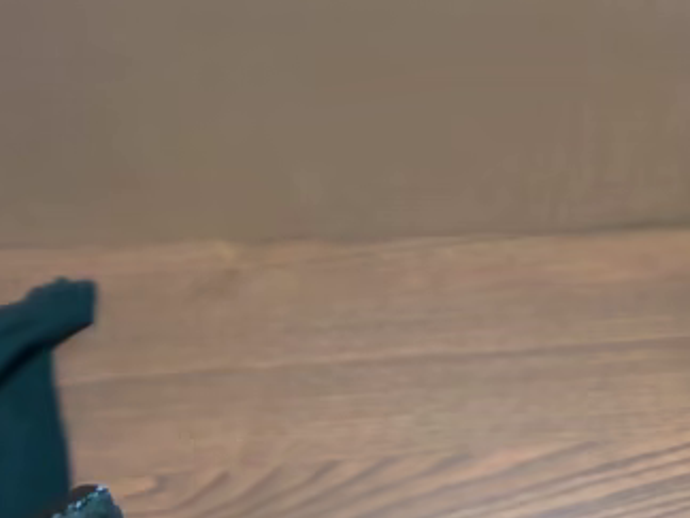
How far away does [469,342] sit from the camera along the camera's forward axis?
0.506m

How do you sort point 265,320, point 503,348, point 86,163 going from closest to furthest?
point 503,348 → point 265,320 → point 86,163

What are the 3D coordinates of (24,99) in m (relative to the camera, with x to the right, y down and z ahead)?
(-0.228, -0.115, 0.543)

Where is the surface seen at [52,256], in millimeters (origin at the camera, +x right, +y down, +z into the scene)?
(-235, -1, 607)

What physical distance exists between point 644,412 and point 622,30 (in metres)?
0.298

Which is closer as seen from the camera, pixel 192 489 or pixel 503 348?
pixel 192 489

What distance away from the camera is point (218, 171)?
1.918 feet

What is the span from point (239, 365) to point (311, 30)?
245 mm

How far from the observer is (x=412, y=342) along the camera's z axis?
19.98 inches

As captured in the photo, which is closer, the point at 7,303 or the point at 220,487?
the point at 220,487

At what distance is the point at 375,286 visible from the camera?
56.5cm

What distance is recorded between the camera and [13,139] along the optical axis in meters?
0.563

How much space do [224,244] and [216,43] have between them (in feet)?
0.573

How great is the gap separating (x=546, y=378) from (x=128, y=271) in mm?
341

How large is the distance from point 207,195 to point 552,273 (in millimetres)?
297

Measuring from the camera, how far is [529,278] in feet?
1.877

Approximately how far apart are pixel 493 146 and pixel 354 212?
5.23 inches

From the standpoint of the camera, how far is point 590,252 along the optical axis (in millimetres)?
602

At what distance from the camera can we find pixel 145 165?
578mm

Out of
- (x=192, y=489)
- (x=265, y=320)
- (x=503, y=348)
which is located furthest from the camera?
(x=265, y=320)

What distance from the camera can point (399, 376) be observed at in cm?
47.7

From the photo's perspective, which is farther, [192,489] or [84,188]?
[84,188]

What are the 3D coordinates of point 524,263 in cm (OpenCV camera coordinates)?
(15.8, 0.4, 59.1)
